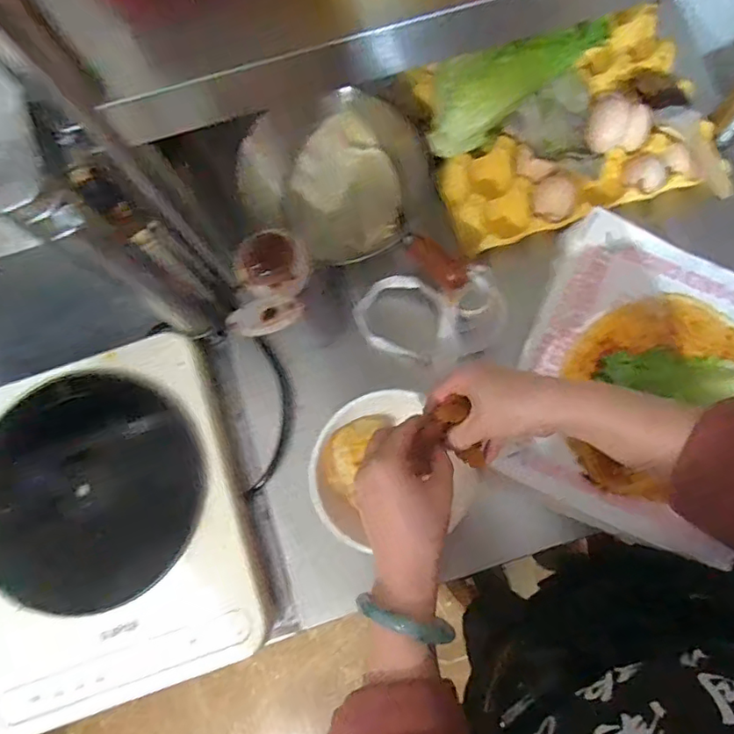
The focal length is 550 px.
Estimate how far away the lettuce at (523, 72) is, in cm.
53.3
